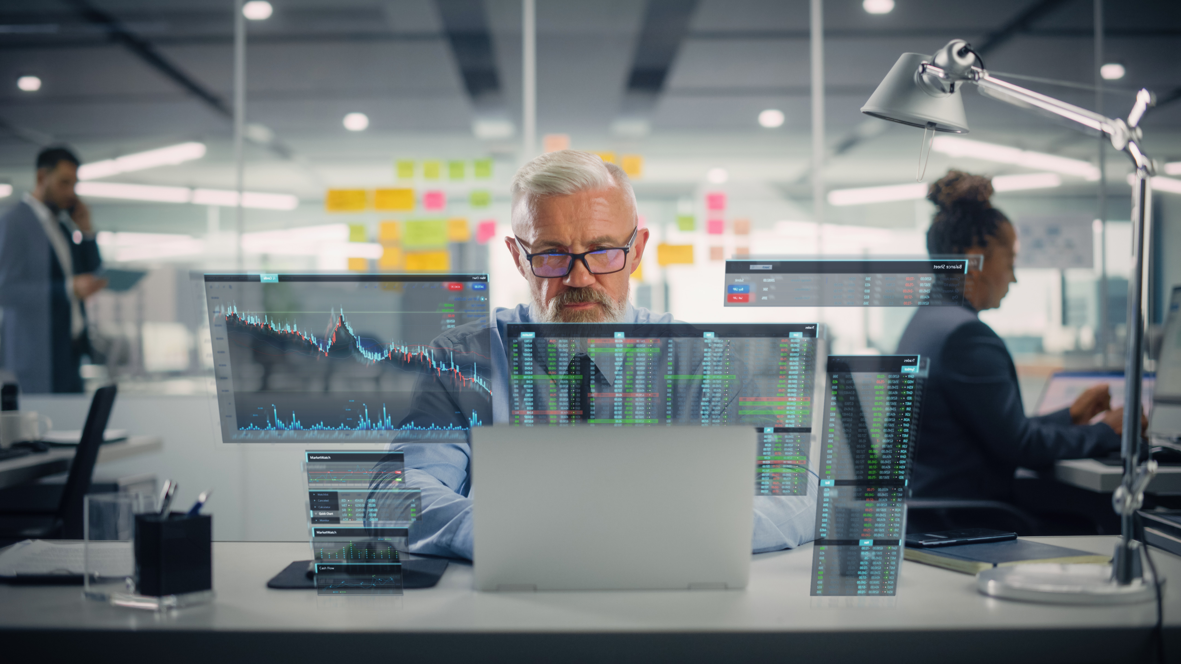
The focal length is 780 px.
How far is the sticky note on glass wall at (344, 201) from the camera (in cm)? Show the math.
Edge pixels: (325, 200), (367, 200)
Physical size: about 19.2 cm
Size in pixels = 367 - 325 = 42 px
Depth = focal length * physical size / size in pixels = 780 * 19.2 / 42 = 356.6 cm
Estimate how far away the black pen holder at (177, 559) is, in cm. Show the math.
Edge pixels: (173, 512), (173, 594)
Physical size: about 10.7 cm
Size in pixels = 594 - 512 = 82 px
Depth = focal length * physical size / size in pixels = 780 * 10.7 / 82 = 101.8 cm
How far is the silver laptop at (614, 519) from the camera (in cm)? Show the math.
Edge pixels: (472, 508), (751, 508)
Physical size: about 37.5 cm
Size in pixels = 751 - 472 = 279 px
Depth = focal length * physical size / size in pixels = 780 * 37.5 / 279 = 104.8 cm
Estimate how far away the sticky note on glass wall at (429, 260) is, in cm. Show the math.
Edge pixels: (404, 260), (450, 260)
Physical size: about 20.9 cm
Size in pixels = 450 - 404 = 46 px
Depth = focal length * physical size / size in pixels = 780 * 20.9 / 46 = 354.4 cm
